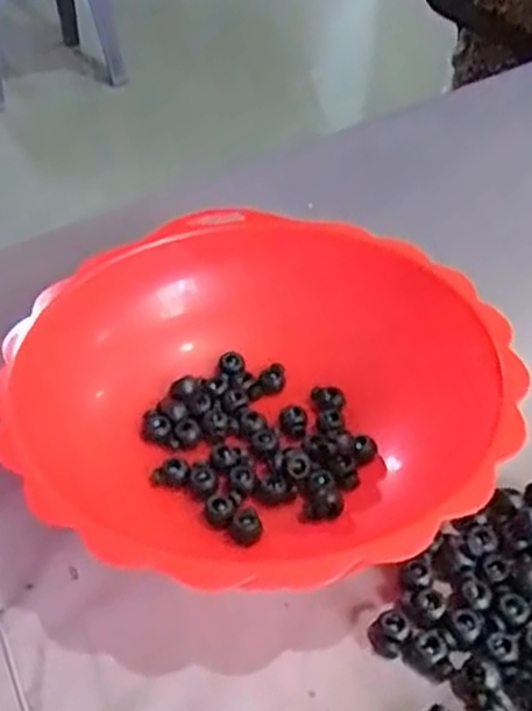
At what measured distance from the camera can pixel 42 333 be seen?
0.44 m

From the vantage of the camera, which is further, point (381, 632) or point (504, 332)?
point (504, 332)

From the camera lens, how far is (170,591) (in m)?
0.40

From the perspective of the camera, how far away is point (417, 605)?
15.24 inches

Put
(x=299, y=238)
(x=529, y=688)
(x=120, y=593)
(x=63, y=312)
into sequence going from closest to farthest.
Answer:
(x=529, y=688) → (x=120, y=593) → (x=63, y=312) → (x=299, y=238)

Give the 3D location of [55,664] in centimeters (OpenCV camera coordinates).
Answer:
(-9.1, 13.3, 37.5)

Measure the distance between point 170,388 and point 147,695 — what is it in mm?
167

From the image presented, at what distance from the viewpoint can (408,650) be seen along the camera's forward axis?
37.5cm

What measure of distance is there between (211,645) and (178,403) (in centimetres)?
13.6

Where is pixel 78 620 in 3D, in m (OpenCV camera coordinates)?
(-0.085, 0.120, 0.393)

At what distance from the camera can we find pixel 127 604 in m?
0.40

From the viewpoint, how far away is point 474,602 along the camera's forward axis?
0.39 m

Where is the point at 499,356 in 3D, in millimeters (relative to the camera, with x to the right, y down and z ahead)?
(110, 0, 414)

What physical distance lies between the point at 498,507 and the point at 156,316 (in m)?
0.20

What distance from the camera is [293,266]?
49.5 centimetres

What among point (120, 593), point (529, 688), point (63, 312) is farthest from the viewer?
point (63, 312)

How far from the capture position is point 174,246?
0.49 m

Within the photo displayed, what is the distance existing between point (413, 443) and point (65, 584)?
0.18 m

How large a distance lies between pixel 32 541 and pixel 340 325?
20.4cm

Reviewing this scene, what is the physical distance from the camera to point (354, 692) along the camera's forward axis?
0.37m

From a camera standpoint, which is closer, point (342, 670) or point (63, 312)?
point (342, 670)

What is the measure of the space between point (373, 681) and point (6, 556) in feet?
0.59

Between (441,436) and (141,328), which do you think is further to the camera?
(141,328)
